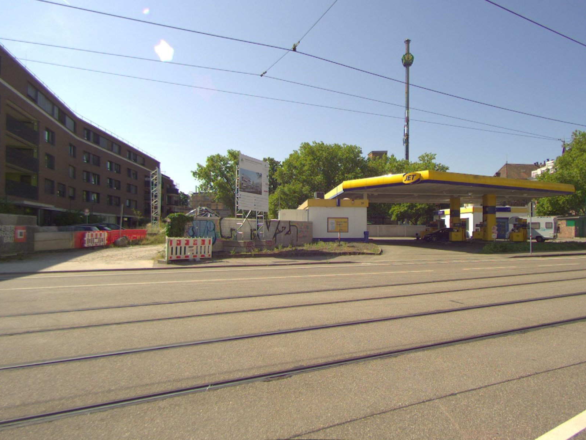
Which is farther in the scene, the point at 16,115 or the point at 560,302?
the point at 16,115

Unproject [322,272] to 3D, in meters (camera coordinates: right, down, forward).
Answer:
(0.94, 1.62, 11.47)

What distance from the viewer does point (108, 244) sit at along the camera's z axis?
82.3 feet

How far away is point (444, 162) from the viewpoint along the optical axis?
2879 inches

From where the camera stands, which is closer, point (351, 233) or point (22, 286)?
point (22, 286)

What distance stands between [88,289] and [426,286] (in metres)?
8.14

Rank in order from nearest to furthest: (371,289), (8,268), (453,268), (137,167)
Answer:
(371,289) < (453,268) < (8,268) < (137,167)

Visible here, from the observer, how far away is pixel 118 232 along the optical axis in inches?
1065

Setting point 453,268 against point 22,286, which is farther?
point 453,268

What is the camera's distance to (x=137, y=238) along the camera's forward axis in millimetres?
28421

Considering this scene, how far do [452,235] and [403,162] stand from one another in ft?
137

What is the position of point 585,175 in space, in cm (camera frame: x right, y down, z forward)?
(4996, -738, 5915)

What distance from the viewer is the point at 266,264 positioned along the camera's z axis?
1509cm

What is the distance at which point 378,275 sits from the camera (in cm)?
1093

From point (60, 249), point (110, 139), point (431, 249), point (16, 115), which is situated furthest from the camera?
point (110, 139)

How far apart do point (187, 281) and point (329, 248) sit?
12.3 metres

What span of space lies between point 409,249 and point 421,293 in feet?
55.1

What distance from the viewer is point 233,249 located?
767 inches

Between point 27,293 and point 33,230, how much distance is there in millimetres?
13781

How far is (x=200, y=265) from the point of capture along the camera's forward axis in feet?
49.7

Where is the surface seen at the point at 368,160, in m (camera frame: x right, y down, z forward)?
(14.98, -11.15, 70.34)

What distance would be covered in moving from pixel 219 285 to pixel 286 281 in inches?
71.9

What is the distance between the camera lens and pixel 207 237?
1766cm
